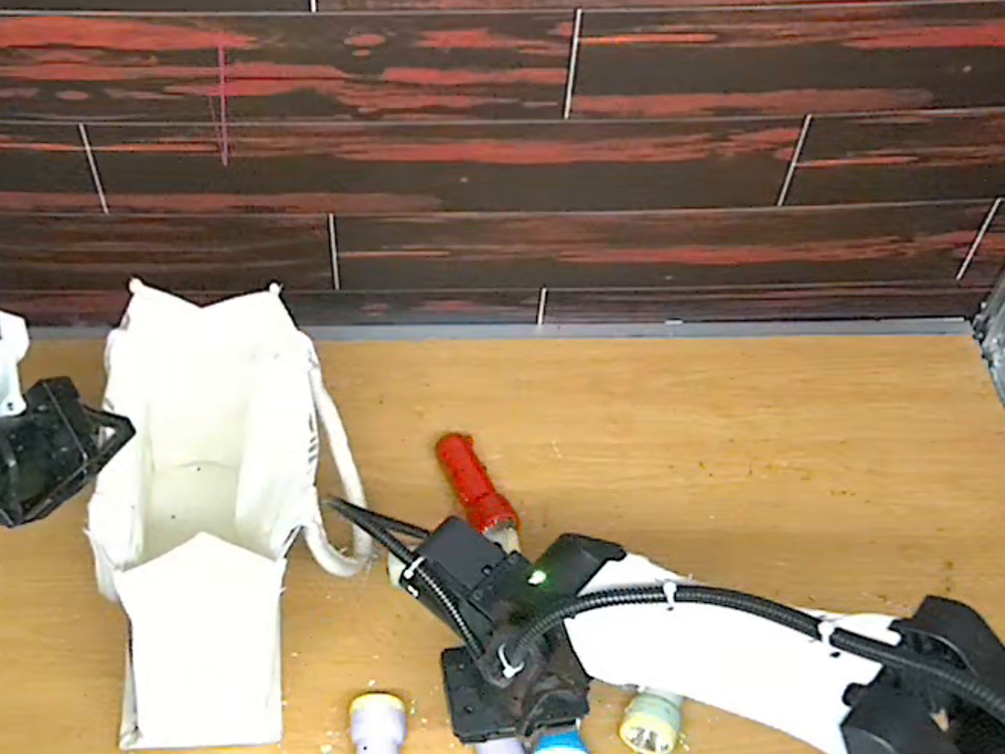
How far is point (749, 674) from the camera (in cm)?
54.9
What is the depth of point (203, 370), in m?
0.881
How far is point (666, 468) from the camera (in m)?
1.106
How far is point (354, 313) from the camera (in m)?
1.232
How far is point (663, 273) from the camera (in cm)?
119.9
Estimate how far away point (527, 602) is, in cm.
65.1
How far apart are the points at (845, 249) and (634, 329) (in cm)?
23.5
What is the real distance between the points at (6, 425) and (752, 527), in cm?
68.7
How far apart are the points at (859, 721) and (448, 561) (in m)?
0.300
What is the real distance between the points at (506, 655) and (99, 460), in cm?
29.1
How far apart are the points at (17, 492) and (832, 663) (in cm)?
49.0
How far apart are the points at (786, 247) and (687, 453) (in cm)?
24.4
